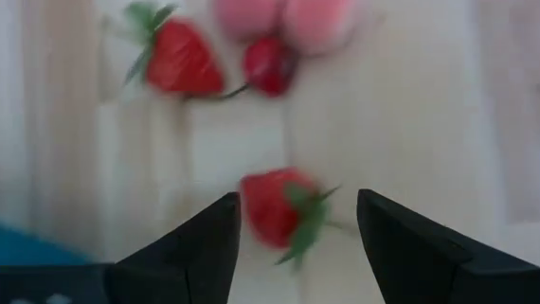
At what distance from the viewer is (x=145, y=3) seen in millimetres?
149

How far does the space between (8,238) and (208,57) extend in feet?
0.391

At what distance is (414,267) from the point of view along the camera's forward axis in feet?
0.233

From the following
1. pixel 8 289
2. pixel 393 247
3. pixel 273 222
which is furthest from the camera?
pixel 273 222

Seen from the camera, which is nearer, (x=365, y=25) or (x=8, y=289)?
(x=8, y=289)

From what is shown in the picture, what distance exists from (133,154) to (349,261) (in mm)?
110

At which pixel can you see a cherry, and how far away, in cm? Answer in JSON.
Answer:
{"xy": [271, 64], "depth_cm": 12.9}

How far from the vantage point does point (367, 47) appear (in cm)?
14.2

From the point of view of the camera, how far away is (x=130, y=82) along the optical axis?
0.479 ft

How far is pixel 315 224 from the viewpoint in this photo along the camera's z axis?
0.135 meters

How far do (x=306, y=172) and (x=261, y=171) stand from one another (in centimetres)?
2.1

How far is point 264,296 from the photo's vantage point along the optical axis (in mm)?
136

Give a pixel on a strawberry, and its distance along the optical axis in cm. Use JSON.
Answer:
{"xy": [280, 209], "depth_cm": 12.8}

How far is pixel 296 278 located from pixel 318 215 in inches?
1.18

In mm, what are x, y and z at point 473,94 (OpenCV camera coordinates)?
(92, -26, 139)

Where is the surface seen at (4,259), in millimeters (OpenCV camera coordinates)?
(-106, 43, 121)

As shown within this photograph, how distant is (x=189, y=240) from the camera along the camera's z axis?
0.069m

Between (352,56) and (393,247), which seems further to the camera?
(352,56)

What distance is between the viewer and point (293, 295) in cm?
13.5
